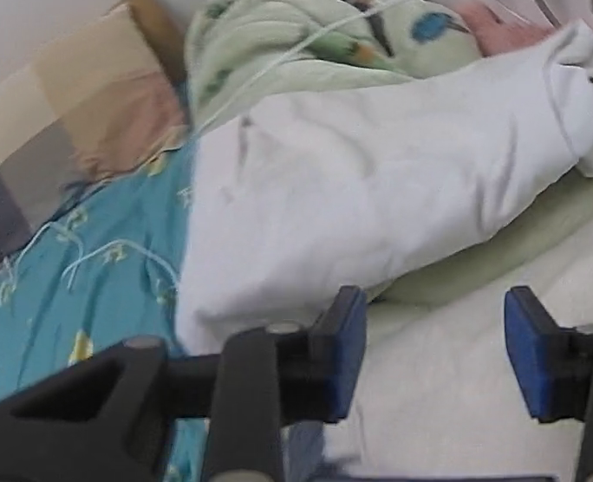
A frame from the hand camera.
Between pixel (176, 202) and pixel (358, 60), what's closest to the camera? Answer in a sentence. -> It looks like pixel (358, 60) is nearer.
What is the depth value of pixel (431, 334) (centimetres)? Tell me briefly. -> Somewhere near 31.2 cm.
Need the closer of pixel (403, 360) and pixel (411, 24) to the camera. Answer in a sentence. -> Pretty sure it's pixel (403, 360).
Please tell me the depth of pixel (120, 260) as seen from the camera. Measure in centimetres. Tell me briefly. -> 96.7 cm or so.
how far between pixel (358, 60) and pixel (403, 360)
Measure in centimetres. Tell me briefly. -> About 31.8 cm.
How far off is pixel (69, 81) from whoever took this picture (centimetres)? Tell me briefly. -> Around 124.6 cm.
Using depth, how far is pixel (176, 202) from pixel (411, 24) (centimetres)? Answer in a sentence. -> The distance is about 48.2 cm.
